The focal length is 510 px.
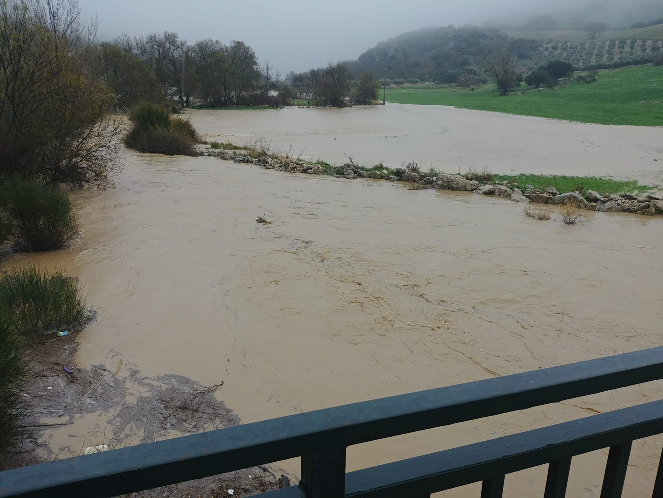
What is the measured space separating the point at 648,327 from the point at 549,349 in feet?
5.77

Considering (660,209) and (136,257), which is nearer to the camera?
(136,257)

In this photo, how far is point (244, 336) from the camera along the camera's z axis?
20.4 feet

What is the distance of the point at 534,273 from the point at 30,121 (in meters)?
11.3

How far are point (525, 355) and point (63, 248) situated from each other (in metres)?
7.99

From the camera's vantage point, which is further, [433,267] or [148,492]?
[433,267]

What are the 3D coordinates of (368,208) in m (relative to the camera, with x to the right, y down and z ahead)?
(0.95, -1.03, 12.88)

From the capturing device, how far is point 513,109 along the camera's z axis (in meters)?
52.6

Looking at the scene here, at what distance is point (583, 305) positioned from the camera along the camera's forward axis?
7383 millimetres

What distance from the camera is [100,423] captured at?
4.34 metres

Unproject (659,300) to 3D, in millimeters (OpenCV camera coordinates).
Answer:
(4959, 776, 7703)

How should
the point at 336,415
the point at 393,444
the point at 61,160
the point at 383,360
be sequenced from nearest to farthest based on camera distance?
the point at 336,415 → the point at 393,444 → the point at 383,360 → the point at 61,160

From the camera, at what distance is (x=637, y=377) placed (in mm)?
1402

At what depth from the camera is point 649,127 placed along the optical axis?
112 ft

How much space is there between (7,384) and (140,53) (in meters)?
62.3

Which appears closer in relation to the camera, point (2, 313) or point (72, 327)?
point (2, 313)

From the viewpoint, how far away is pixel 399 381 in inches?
212

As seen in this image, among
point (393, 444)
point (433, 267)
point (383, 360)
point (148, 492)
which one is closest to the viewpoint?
point (148, 492)

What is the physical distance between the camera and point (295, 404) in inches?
195

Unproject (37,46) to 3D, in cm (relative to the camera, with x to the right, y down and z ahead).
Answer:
(-669, -460, 1159)

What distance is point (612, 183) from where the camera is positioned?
16.8m

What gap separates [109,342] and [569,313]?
19.7ft

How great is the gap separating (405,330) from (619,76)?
7798 centimetres
